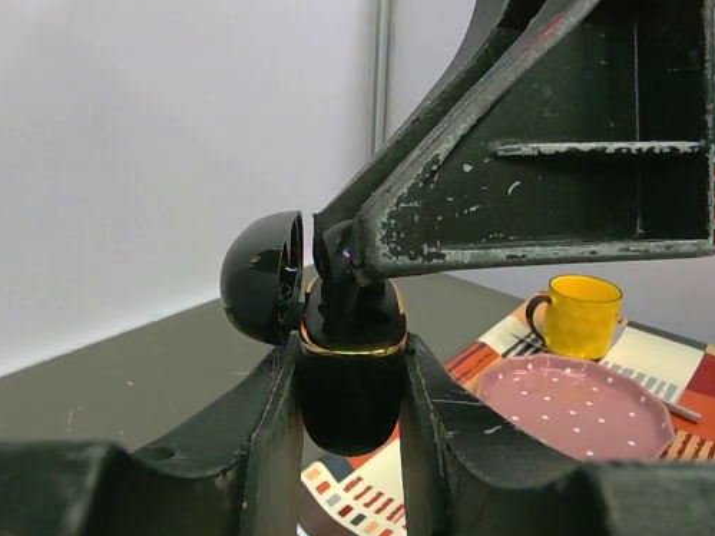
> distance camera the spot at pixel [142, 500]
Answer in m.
0.042
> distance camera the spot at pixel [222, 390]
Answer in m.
0.632
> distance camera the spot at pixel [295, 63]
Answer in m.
0.891
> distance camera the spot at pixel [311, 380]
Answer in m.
0.118
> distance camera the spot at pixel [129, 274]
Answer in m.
0.767
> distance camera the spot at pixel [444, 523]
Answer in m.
0.068
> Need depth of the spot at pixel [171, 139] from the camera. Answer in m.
0.764
